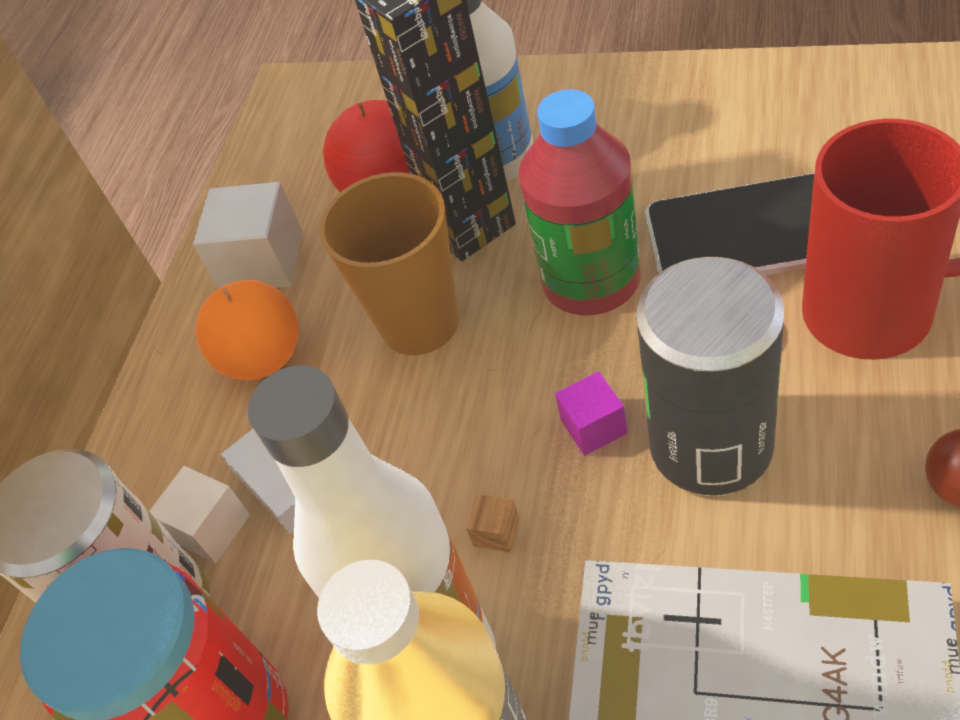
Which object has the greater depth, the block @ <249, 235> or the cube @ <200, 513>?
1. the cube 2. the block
2
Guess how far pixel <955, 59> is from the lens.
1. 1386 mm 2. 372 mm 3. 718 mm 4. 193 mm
3
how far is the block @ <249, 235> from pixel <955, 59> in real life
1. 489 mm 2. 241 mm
1
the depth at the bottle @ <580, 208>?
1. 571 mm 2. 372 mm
1
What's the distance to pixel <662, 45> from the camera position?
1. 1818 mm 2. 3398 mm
1
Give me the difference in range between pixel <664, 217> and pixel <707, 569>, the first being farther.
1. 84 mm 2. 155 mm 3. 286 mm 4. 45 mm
2
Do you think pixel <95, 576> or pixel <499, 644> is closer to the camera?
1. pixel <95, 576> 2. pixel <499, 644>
1
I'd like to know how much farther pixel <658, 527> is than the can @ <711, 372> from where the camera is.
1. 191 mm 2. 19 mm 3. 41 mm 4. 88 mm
4
